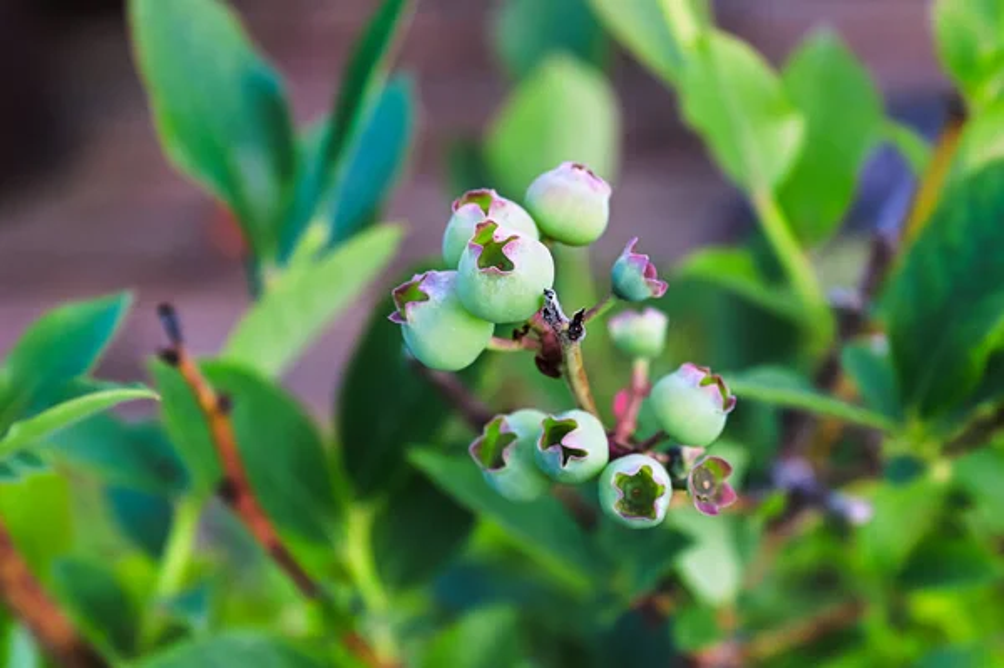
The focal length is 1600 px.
As for the green leaf at pixel column 829, row 134 and the twig at pixel column 231, row 456, the farther away is the green leaf.
Judging by eye, the berry cluster is 16cm from the camera.
From the twig at pixel column 231, row 456 to the berry cluster at pixel column 541, row 327 it is 6cm.
